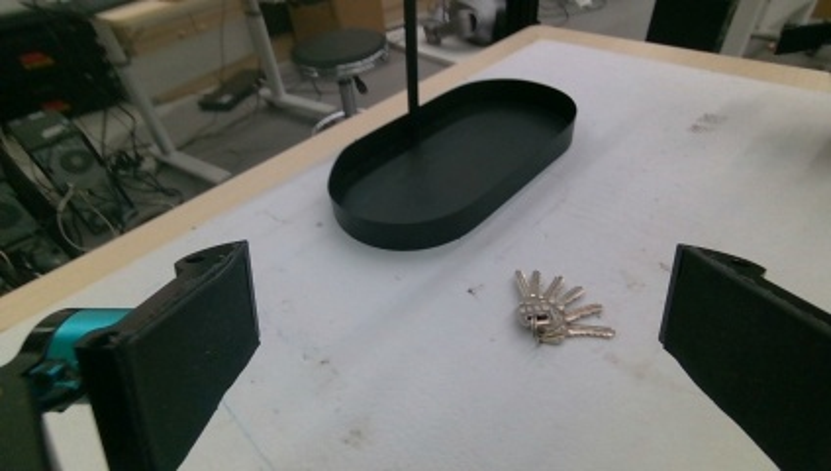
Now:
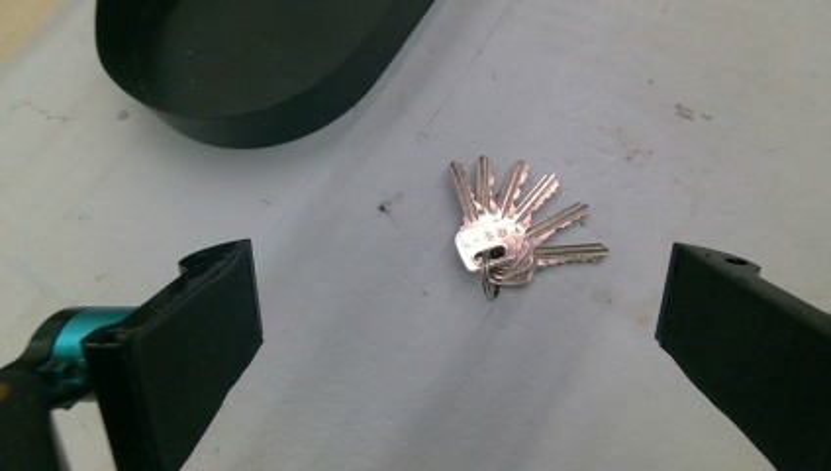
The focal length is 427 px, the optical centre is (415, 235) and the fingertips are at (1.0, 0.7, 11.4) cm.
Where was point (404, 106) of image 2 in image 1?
[489, 242]
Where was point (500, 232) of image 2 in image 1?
[545, 308]
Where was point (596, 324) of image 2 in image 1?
[606, 373]
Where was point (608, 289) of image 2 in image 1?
[615, 355]
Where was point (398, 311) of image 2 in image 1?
[473, 347]
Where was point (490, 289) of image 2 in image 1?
[535, 342]
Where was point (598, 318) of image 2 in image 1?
[608, 370]
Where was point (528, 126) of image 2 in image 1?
[565, 261]
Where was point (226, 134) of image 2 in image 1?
[377, 235]
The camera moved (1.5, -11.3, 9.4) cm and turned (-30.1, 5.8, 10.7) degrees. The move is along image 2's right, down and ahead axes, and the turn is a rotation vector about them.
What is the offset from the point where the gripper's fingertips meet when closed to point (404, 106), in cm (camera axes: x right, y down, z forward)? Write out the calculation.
Match in image 1: (489, 242)
Lens distortion: small
With the camera's turn undone = (489, 242) rotated by (30.1, -5.8, -10.7) degrees = (429, -13)
Parallax in y = -13 − 106 = -119 px
Pixels from centre = -13 − 235 = -248 px
Depth = (focal length × move down − pixels from centre × move ahead) / parallax = (427 × (-11.3) − (-248) × 9.4) / (-119) = (-4825.1 − (-2331.2)) / (-119) = -2493.9 / (-119) = 21.0 cm
Right of the camera = (x − centre x) × depth / focal length = (404 − 415) × 21.0 / 427 = -0.5 cm
Down from the camera = (y − centre y) × depth / focal length = (106 − 235) × 21.0 / 427 = -6.3 cm
From the fingertips = (right, down, depth) − fingertips = (-0.5, -6.3, 21.0) − (1.0, 0.7, 11.4) = (-1.5, -7.0, 9.6) cm
Between the fingers? no
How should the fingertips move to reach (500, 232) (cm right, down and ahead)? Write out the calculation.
Match in image 1: (545, 308)
Lens distortion: small
With the camera's turn undone = (545, 308) rotated by (30.1, -5.8, -10.7) degrees = (495, 55)
Parallax in y = 55 − 232 = -177 px
Pixels from centre = 55 − 235 = -180 px
Depth = (focal length × move down − pixels from centre × move ahead) / parallax = (427 × (-11.3) − (-180) × 9.4) / (-177) = (-4825.1 − (-1692)) / (-177) = -3133.1 / (-177) = 17.7 cm
Right of the camera = (x − centre x) × depth / focal length = (500 − 415) × 17.7 / 427 = 3.5 cm
Down from the camera = (y − centre y) × depth / focal length = (232 − 235) × 17.7 / 427 = -0.1 cm
From the fingertips = (right, down, depth) − fingertips = (3.5, -0.1, 17.7) − (1.0, 0.7, 11.4) = (2.5, -0.8, 6.3) cm
Between the fingers? no
